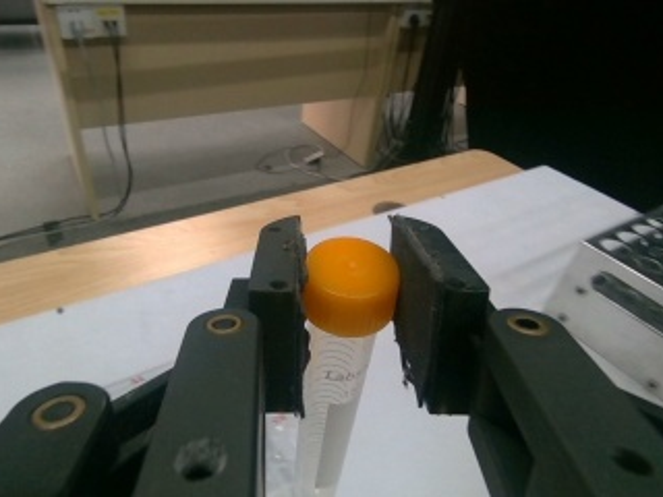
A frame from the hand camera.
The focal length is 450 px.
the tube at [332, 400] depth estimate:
11 centimeters
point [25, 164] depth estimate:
174 centimeters
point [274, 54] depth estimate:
151 centimeters
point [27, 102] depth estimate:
224 centimeters
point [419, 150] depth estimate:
162 centimeters
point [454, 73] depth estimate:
149 centimeters
